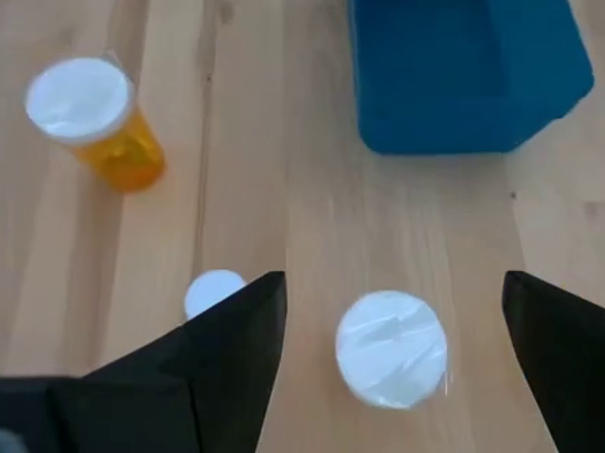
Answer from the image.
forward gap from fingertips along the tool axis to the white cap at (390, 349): 45 millimetres
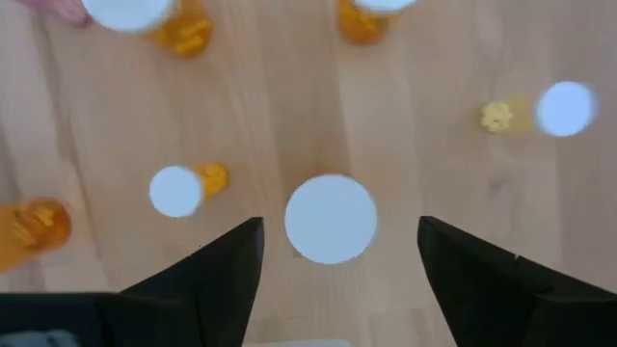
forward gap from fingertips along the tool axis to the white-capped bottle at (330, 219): 37 millimetres
